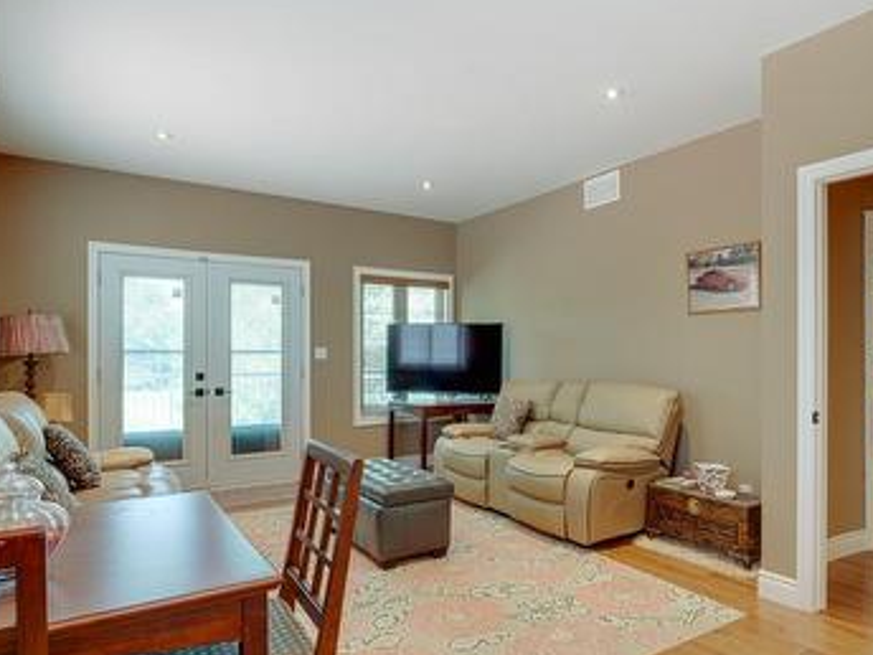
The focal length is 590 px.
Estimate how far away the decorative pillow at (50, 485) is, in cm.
239.7
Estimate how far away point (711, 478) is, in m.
3.72
